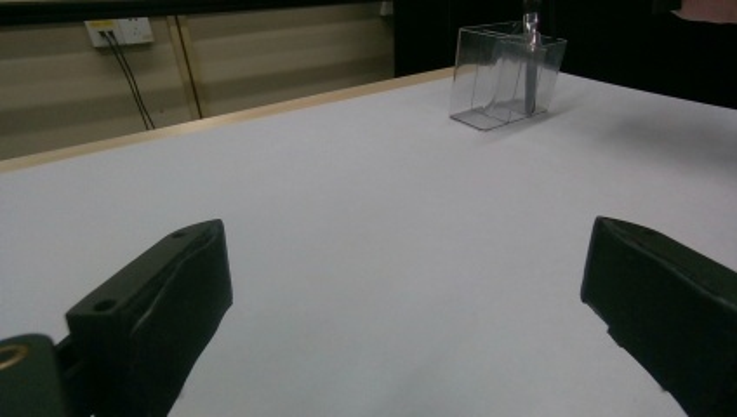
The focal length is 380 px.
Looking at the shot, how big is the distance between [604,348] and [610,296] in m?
0.131

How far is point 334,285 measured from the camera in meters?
0.221

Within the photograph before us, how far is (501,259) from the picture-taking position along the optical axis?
24.3 cm

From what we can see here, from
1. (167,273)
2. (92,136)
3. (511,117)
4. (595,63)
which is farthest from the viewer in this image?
(92,136)

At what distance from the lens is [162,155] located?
359 mm

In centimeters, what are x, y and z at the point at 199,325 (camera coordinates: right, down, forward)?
(-3.4, 2.4, 7.6)

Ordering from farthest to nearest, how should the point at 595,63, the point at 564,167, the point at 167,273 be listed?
1. the point at 595,63
2. the point at 564,167
3. the point at 167,273

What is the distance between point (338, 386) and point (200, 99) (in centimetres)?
150.0

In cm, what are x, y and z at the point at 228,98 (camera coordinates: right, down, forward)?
(-56.0, -44.4, 151.1)

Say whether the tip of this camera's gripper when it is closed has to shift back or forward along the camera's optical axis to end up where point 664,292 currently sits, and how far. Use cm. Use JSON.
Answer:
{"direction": "back", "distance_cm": 4.1}

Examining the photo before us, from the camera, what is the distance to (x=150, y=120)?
4.427 feet

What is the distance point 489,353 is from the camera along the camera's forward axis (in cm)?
18.5

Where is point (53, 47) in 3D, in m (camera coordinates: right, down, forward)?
(-0.918, -0.469, 1.090)

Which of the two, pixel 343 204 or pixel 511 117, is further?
pixel 511 117

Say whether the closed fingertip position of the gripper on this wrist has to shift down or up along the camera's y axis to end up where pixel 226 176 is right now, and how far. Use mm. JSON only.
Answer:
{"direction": "up", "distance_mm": 35}

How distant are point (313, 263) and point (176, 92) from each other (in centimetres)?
139.0

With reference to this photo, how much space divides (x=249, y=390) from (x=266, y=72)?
1583mm

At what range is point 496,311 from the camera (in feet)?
0.678

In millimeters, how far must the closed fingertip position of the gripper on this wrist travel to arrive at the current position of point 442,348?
102

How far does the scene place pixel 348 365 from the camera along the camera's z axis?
0.584ft

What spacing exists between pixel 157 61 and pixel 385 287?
1.401 m

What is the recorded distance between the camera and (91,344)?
0.182 feet

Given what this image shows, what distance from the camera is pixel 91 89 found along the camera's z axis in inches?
46.90

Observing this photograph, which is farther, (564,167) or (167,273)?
(564,167)

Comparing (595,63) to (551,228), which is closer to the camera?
(551,228)

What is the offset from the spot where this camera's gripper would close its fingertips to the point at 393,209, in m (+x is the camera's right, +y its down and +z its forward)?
(0.009, -0.006, 0.177)

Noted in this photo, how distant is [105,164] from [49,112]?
3.676ft
